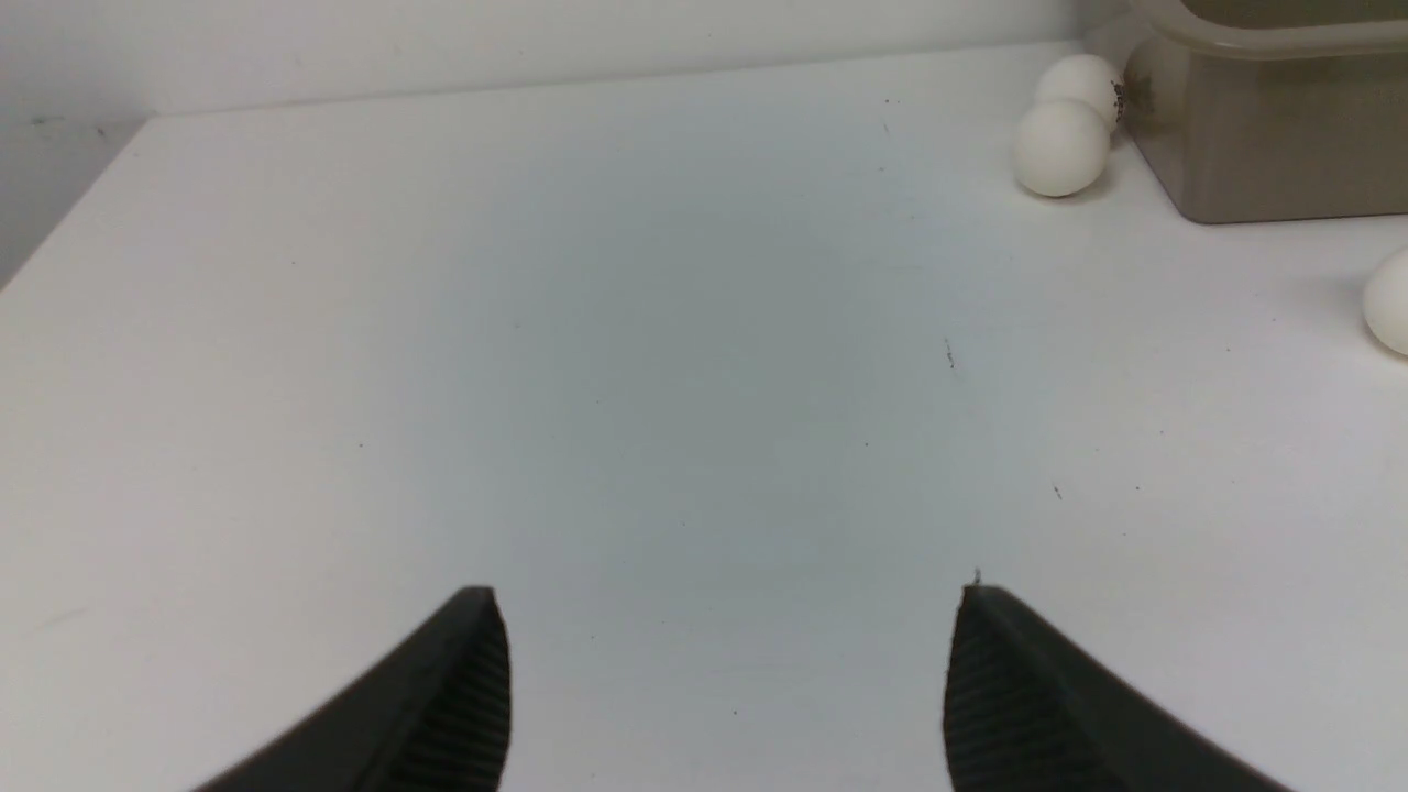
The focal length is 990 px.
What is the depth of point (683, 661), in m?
0.27
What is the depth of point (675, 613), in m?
0.28
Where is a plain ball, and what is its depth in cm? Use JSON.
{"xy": [1063, 139], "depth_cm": 40.7}
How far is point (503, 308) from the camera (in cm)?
40.0
